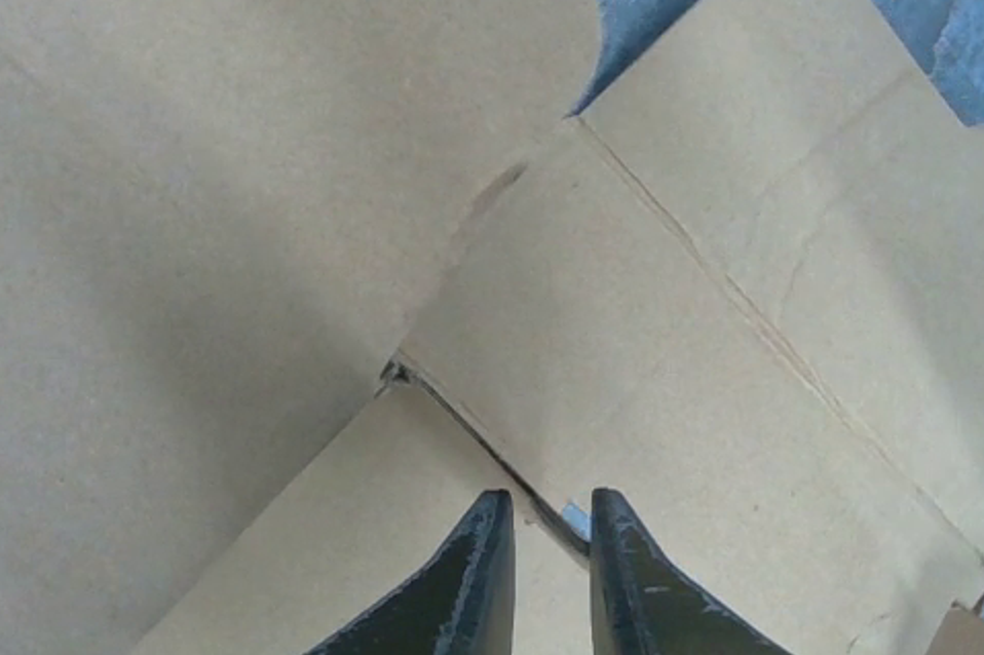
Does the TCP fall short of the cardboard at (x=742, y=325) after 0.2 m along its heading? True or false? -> false
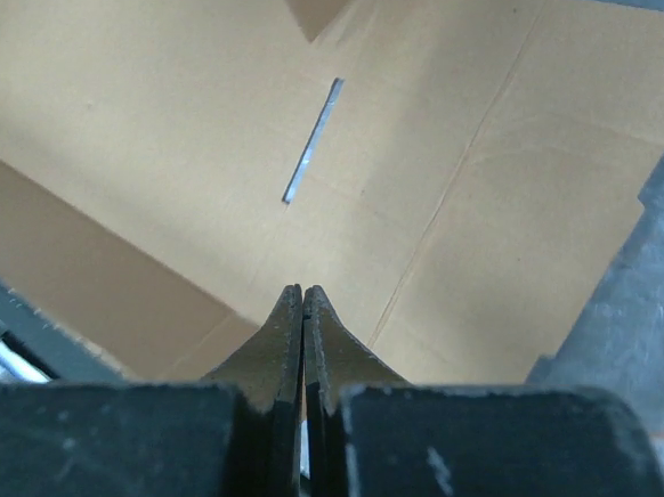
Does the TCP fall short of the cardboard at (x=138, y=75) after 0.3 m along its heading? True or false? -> false
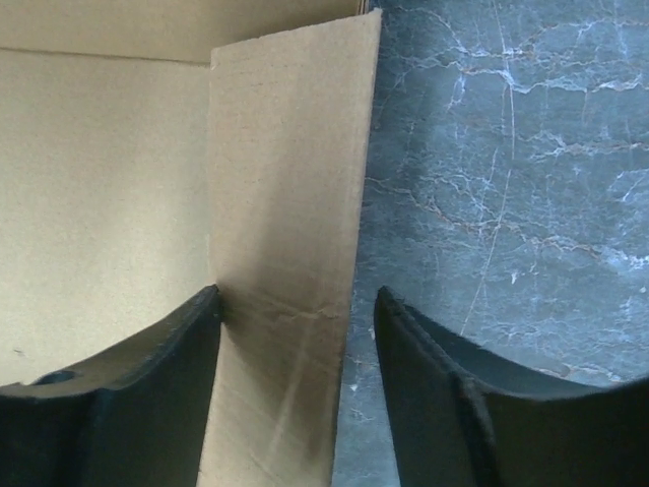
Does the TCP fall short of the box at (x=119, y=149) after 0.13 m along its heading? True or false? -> false
